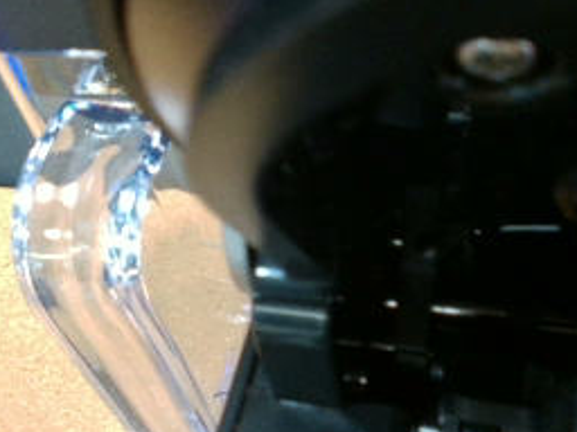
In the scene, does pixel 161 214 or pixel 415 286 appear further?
pixel 161 214

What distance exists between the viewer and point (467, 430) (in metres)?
0.096

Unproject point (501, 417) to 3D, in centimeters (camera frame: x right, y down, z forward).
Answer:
(2.8, 2.7, 9.2)

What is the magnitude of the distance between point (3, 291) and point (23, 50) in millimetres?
376

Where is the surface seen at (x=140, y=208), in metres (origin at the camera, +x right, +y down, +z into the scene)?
(-0.031, -0.002, 0.144)

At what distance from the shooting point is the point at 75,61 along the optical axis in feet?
0.487

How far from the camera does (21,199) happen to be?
0.143 meters

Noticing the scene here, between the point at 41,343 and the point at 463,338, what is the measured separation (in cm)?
39.6

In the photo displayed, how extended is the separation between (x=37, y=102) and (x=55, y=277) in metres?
0.046

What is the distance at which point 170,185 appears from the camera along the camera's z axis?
0.152 m

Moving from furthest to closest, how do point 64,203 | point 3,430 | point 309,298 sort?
1. point 3,430
2. point 64,203
3. point 309,298

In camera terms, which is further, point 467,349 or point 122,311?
point 122,311

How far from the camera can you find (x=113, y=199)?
0.144 meters

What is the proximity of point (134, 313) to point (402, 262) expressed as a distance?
6.6 cm

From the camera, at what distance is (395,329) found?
0.364ft

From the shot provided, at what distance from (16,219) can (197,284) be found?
0.146 feet

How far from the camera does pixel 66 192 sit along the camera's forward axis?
0.473 feet

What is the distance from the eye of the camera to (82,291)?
14.5 centimetres

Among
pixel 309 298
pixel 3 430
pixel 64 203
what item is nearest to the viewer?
pixel 309 298

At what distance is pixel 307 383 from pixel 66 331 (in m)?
0.075

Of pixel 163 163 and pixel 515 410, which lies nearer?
pixel 515 410

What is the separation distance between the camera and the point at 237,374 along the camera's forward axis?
4.33 inches

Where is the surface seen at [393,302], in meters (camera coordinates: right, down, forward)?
(0.017, 0.014, 0.111)
